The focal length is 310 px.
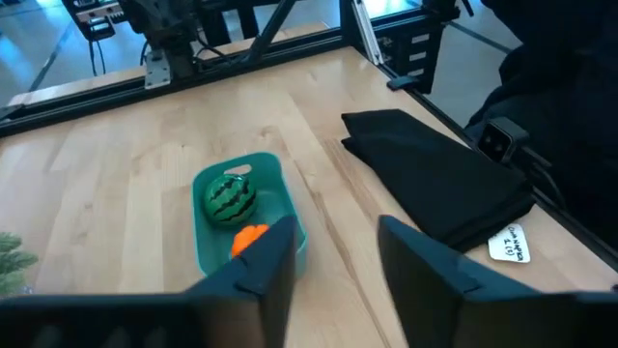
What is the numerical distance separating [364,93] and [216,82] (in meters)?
0.297

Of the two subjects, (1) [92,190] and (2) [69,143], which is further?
(2) [69,143]

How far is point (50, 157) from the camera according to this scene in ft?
1.658

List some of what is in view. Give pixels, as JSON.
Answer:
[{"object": "orange ball", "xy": [250, 240]}]

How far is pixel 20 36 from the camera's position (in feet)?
10.988

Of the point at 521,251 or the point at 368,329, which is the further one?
the point at 521,251

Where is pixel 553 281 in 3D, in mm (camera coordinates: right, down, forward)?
(222, 96, 283)

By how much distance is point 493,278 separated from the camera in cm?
6.3

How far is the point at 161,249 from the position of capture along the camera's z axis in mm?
357

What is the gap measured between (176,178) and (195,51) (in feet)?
1.225

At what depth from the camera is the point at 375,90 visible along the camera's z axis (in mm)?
546

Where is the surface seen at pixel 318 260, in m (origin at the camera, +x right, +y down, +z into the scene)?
(0.007, 0.087, 0.326)

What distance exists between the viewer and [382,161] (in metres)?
0.394

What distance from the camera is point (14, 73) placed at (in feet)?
8.699

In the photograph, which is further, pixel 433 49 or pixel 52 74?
pixel 52 74

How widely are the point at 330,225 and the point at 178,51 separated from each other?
0.471 meters

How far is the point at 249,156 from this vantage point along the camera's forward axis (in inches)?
14.47

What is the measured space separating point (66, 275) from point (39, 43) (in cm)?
402.2
